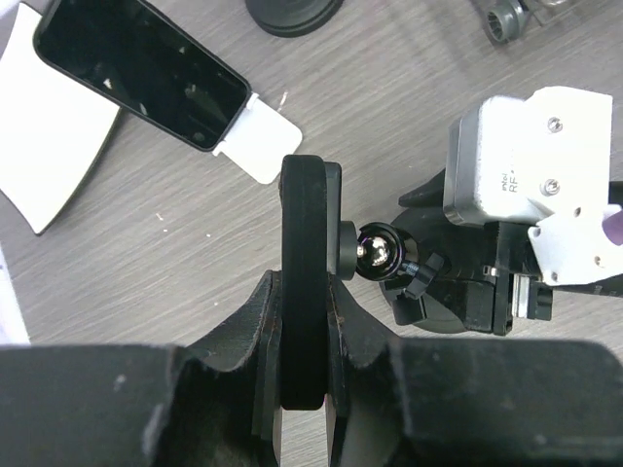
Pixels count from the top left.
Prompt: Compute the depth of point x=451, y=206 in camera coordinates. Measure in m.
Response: About 0.205 m.

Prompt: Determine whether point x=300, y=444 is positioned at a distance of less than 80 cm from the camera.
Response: Yep.

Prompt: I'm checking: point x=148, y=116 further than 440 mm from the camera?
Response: Nope.

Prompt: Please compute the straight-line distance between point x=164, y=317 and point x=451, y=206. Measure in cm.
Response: approx 33.9 cm

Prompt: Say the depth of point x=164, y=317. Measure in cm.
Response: The camera is 42.1 cm from point x=164, y=317.

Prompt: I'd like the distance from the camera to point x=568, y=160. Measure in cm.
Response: Roughly 16.9 cm.

